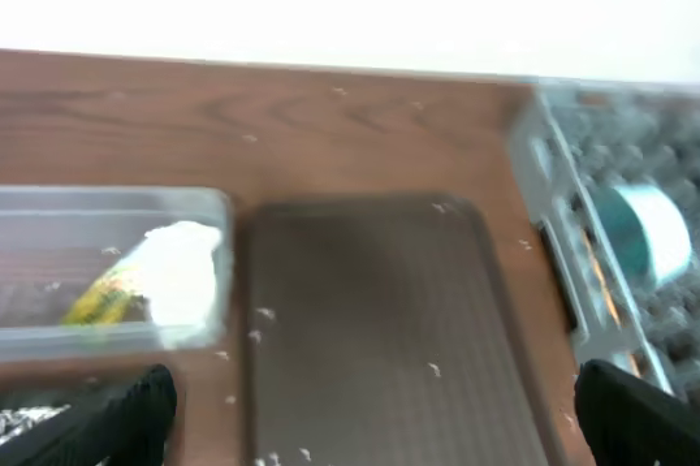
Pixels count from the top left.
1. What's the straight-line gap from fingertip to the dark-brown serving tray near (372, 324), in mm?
Approx. 359 mm
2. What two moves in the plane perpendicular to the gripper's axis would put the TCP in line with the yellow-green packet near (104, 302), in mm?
Left by 250 mm / down by 155 mm
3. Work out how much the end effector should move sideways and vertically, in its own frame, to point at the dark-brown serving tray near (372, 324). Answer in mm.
Left by 3 mm / down by 211 mm
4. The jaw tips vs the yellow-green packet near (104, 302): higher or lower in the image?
Lower
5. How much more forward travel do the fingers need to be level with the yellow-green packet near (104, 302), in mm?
Approx. 249 mm
